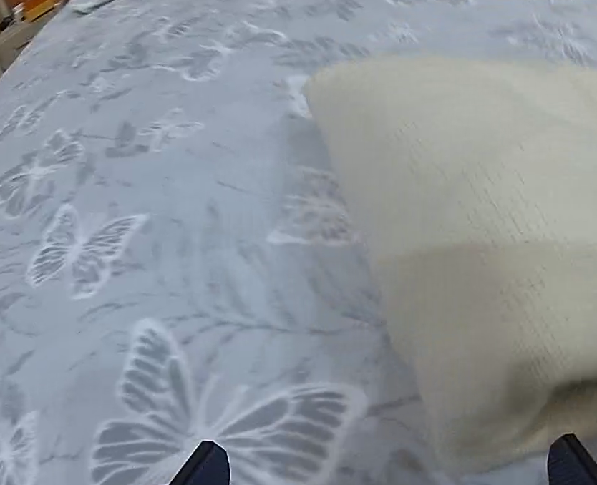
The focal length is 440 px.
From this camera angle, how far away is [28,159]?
1.458 ft

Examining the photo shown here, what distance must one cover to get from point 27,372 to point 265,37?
1.398ft

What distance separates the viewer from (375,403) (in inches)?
7.63

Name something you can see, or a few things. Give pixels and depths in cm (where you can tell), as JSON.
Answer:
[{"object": "cream knitted garment", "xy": [530, 253]}, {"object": "blue butterfly-print bed", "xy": [157, 226], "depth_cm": 30.7}]

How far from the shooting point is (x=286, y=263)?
0.260m

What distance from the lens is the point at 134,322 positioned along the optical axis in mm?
257

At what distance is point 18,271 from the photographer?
319 mm

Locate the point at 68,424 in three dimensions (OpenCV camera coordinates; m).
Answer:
(-0.143, 0.099, 0.222)

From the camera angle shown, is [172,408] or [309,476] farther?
[172,408]

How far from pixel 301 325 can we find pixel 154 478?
0.370ft

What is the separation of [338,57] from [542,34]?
23.6 cm

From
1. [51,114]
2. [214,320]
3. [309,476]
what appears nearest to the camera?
[309,476]

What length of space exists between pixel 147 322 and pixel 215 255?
5.9 centimetres

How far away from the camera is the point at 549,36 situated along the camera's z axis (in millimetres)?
405

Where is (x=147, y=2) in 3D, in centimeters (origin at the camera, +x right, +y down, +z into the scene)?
(-33.8, -51.2, 79.6)

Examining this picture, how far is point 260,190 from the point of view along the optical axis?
1.004ft

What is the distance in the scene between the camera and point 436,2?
19.61 inches

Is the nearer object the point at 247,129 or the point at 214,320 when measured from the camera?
the point at 214,320
